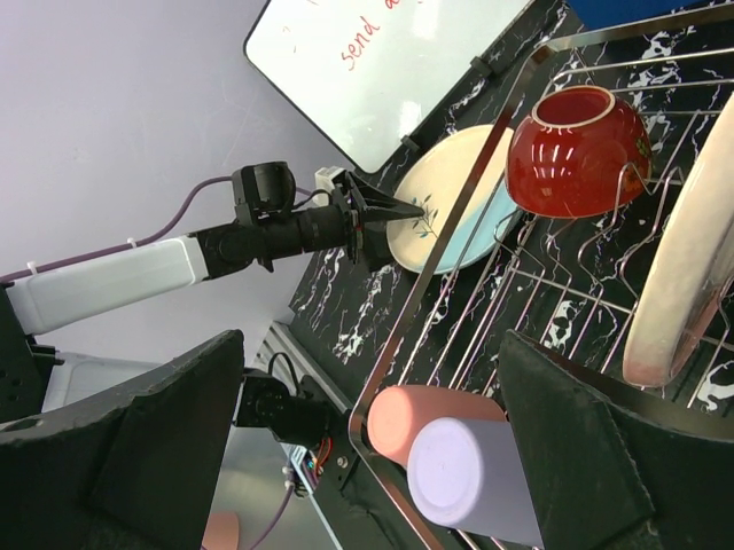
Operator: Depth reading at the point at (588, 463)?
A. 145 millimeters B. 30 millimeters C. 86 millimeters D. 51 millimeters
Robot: C
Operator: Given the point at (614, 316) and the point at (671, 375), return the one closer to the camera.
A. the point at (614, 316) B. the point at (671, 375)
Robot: B
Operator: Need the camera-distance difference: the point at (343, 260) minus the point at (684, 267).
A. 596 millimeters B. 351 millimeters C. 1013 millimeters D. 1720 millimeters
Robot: A
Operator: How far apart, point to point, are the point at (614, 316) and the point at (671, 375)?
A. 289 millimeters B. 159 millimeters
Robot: B
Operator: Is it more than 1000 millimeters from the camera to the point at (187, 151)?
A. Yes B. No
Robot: B
